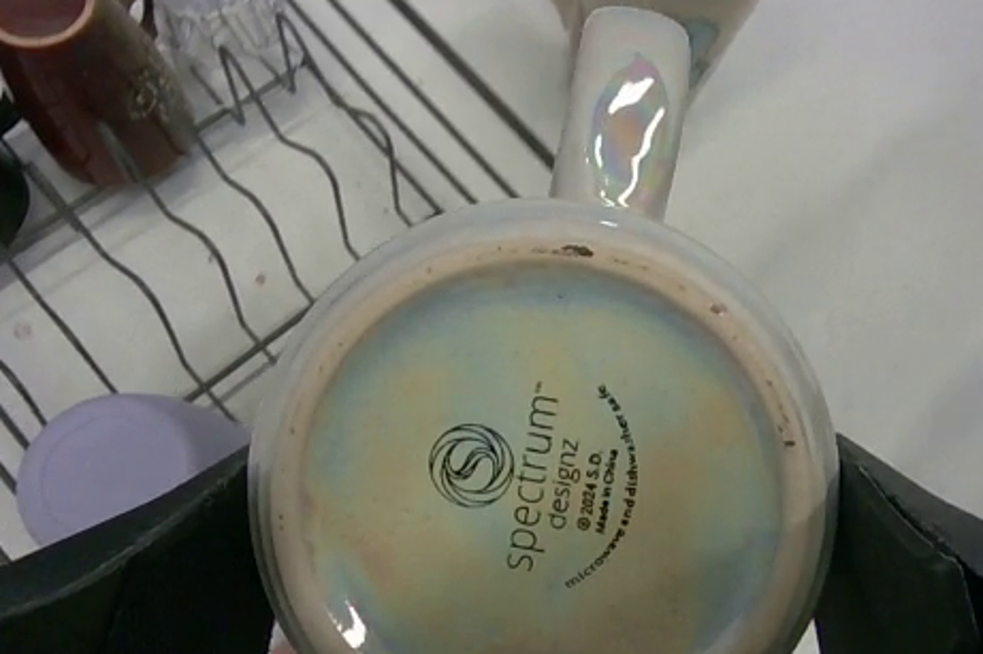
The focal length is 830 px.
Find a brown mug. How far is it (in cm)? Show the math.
Location: (90, 82)
Edge pixels: (13, 96), (153, 46)
Size in pixels = √((153 - 13)² + (96 - 46)²) = 149 px
Real size ≈ 5.7 cm
Depth = focal length × real size / size in pixels = 830 × 5.7 / 149 = 31.8 cm
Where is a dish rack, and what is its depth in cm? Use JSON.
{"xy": [171, 284], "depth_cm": 40.1}
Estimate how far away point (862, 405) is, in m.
0.445
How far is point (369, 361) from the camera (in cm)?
11.2
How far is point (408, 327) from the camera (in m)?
0.112
